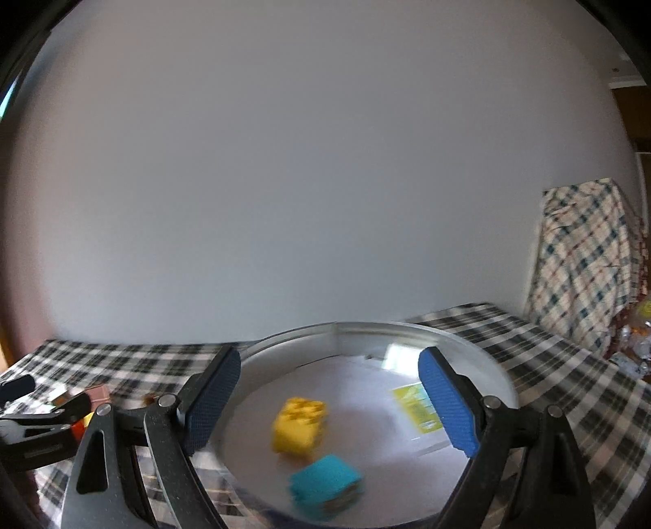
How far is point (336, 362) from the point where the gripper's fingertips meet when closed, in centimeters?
20.5

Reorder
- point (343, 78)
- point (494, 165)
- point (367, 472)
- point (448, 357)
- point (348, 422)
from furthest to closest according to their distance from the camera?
point (494, 165) → point (343, 78) → point (448, 357) → point (348, 422) → point (367, 472)

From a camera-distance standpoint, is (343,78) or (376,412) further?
(343,78)

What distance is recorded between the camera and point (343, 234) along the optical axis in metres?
0.41

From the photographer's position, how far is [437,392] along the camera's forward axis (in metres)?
0.08

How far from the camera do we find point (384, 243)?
429 mm

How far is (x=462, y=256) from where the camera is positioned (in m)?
0.47

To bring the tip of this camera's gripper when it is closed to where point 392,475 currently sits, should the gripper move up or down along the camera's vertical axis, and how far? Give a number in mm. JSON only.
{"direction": "down", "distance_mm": 118}

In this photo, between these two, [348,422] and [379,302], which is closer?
[348,422]

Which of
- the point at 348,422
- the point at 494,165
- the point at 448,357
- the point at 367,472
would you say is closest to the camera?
the point at 367,472

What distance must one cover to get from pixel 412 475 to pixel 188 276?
422 mm

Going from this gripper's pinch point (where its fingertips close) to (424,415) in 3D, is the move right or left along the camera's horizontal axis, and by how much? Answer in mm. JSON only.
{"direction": "right", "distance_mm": 82}

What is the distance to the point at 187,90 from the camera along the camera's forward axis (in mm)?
303

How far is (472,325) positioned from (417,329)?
209 millimetres

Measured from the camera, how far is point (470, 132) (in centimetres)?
40.2

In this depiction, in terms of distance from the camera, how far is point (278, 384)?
281 mm

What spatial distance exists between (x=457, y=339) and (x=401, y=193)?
0.28 m

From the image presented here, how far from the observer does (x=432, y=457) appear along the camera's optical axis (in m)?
0.16

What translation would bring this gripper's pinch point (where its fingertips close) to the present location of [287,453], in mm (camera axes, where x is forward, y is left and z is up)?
(48, 36, -114)

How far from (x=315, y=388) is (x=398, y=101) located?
0.49 metres

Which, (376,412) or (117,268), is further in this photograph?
(117,268)

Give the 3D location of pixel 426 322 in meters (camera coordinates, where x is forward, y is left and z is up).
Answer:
(0.451, -0.189, -0.080)

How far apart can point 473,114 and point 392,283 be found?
42.8 centimetres

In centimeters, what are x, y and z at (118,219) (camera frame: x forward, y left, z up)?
(33.8, 39.4, 11.5)

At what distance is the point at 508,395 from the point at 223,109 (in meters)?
0.54

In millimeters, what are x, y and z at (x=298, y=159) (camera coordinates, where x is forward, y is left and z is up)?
(373, 48, 198)

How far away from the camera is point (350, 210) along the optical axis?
405 mm
